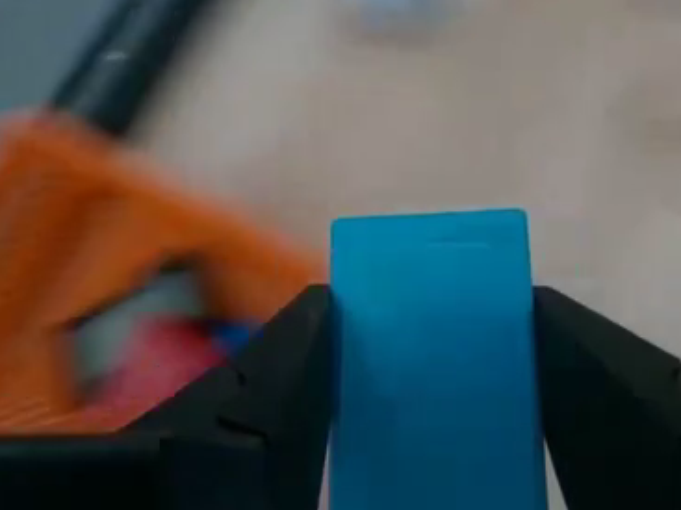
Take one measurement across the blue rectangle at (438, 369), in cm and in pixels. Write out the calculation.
Real span ≈ 3.0 cm
Edge pixels: (340, 369), (535, 369)
Span in pixels = 535 - 340 = 195 px
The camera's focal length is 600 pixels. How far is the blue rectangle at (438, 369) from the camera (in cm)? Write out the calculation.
Depth = focal length × real span / span in pixels = 600 × 3.0 / 195 = 9.2 cm
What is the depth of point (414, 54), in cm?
23.6
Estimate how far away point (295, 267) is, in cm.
17.7
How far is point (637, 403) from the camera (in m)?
0.068
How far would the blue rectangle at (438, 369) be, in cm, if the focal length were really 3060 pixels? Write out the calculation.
Depth = focal length × real span / span in pixels = 3060 × 3.0 / 195 = 47.1 cm
